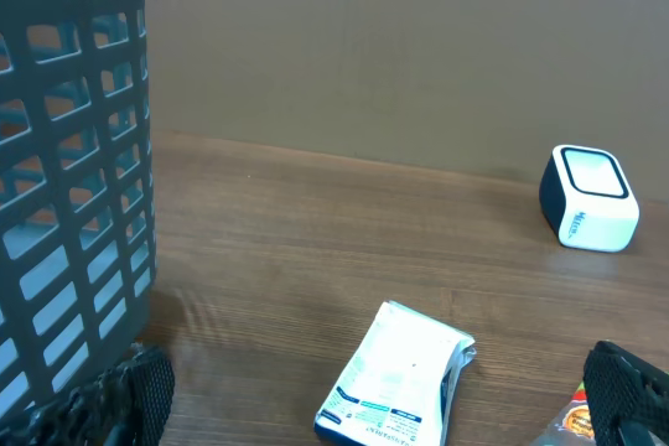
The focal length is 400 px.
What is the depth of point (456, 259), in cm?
43.4
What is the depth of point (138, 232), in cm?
25.7
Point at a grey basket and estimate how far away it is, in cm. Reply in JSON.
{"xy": [56, 262], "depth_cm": 18.8}
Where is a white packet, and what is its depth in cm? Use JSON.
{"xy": [387, 404], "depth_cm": 25.1}
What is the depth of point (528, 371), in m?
0.32
